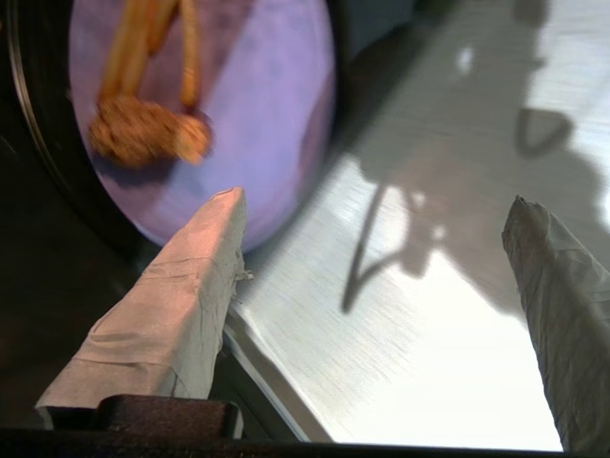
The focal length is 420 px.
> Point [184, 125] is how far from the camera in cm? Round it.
26 cm.
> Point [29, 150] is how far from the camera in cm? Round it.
36 cm.
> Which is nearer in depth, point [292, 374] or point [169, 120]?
Point [169, 120].
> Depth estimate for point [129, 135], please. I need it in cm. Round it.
26 cm.
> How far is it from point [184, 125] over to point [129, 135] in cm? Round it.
3 cm.
